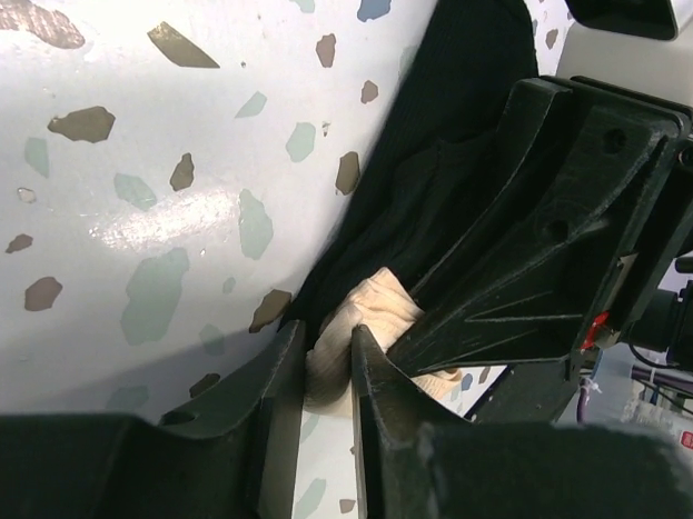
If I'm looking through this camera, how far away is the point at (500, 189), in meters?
0.160 m.
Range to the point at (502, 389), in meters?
0.313 m or so.
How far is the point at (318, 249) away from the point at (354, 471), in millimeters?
Just about 113 mm.
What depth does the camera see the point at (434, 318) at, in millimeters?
Roughly 160 mm from the viewpoint.
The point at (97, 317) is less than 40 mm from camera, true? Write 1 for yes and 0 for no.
0
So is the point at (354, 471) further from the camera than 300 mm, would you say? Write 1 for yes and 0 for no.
0
